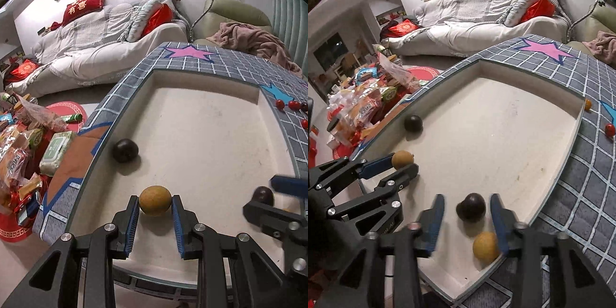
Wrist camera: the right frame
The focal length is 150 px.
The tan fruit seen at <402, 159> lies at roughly 15.8 cm from the camera.
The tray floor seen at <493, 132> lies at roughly 18.0 cm from the camera.
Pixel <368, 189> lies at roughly 15.9 cm from the camera.
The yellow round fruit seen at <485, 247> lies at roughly 9.9 cm from the camera.
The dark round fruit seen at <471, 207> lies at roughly 11.7 cm from the camera.
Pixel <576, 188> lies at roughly 12.3 cm from the camera.
